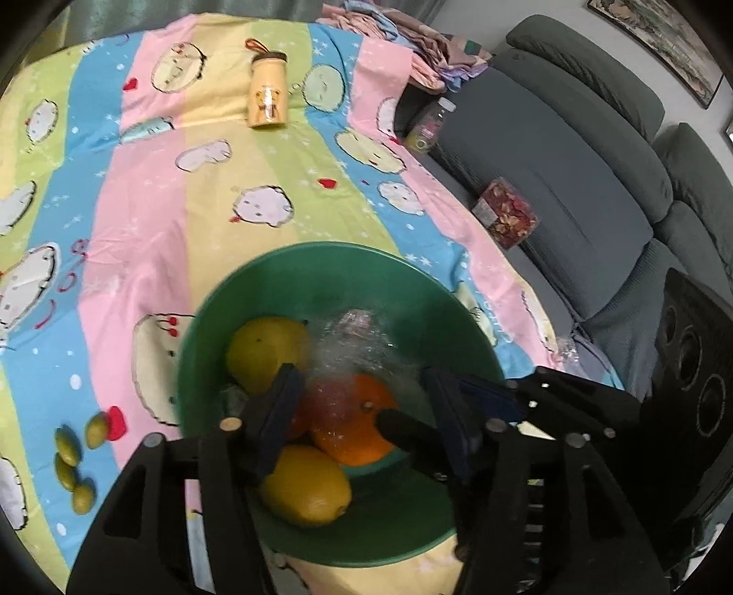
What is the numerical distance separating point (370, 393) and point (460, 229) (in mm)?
380

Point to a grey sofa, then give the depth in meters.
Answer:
(573, 151), 0.483 meters

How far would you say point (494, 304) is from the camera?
1.268 ft

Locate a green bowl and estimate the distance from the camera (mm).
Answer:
(367, 270), 217 mm

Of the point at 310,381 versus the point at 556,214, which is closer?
the point at 310,381

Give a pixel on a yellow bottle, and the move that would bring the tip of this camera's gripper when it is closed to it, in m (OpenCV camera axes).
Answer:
[268,94], offset (-0.160, -0.367, 0.214)

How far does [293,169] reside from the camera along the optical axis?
1.157ft

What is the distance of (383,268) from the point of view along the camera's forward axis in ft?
0.71

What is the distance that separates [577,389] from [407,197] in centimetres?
40.0

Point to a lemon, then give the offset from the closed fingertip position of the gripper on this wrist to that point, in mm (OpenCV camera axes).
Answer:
[305, 488], offset (-33, 66, -8)

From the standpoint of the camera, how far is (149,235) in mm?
201

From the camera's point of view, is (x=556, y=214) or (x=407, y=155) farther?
(x=407, y=155)

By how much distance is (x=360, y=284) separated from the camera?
22.3cm

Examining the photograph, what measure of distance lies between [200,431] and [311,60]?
0.61 metres

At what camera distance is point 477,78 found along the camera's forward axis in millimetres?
543

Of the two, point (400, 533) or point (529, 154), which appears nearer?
point (400, 533)

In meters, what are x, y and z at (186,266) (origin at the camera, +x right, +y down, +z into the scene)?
(-0.161, -0.029, 0.211)

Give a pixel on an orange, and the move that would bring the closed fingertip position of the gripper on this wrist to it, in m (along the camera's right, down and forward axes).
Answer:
(362, 426), offset (-0.003, 0.042, 0.027)

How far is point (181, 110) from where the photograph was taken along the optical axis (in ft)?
1.04

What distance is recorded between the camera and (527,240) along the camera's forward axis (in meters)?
0.54

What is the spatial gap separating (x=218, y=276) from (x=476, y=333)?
222 mm

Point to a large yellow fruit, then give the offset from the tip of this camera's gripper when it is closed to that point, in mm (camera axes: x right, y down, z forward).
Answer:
(266, 353), offset (-62, -2, 32)

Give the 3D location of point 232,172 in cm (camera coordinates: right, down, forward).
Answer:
(-17.1, -16.1, 30.1)
